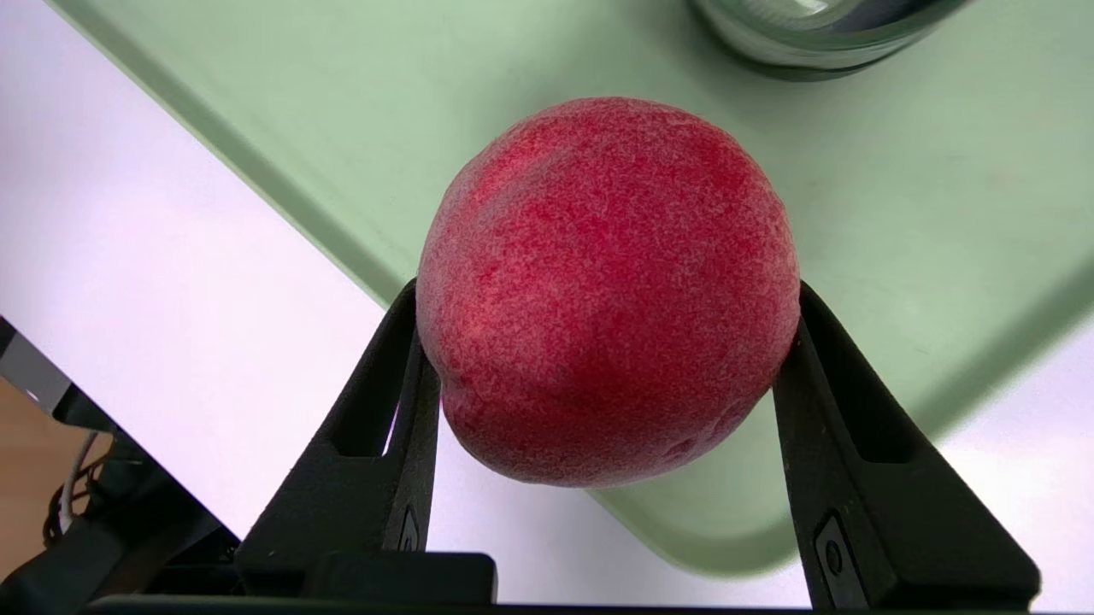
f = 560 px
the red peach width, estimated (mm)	65
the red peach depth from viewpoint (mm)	82
